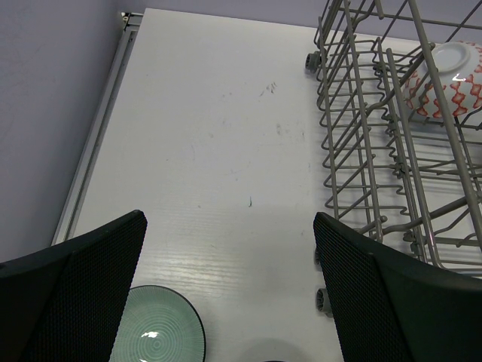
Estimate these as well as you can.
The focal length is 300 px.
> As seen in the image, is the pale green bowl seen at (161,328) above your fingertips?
no
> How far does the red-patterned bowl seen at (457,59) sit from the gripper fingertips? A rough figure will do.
42 cm
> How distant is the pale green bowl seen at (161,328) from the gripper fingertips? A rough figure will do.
23 cm
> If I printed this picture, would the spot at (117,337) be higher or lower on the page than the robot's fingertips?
lower
